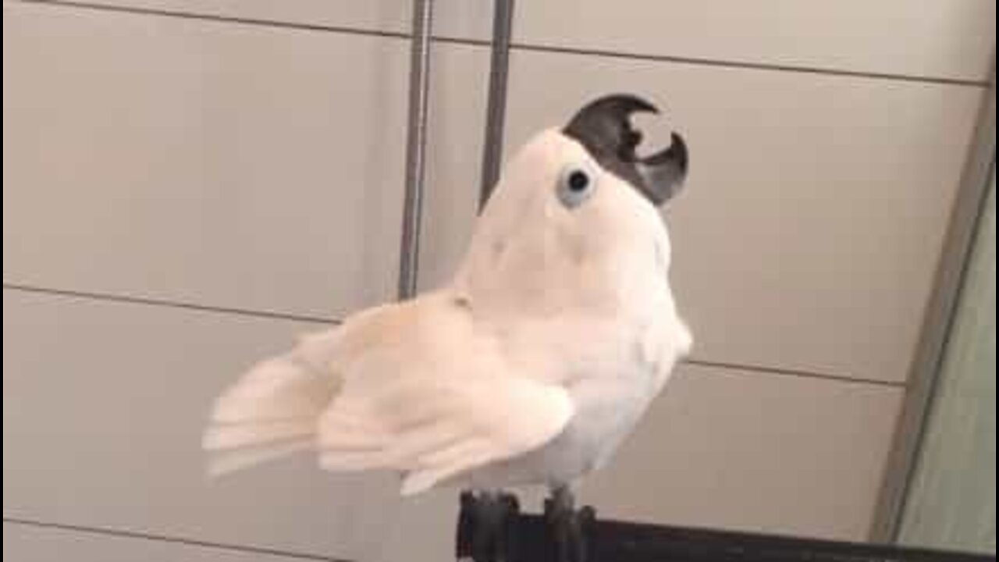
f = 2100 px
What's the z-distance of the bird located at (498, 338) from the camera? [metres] Its depth is about 1.390 metres.
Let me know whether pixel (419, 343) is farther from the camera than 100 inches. no
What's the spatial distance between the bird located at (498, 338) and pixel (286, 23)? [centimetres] The distance is about 68.3 centimetres.
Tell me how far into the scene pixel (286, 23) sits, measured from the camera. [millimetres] That's 1978 millimetres.
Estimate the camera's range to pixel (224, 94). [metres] Maybe 2.017 metres.
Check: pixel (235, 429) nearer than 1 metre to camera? no
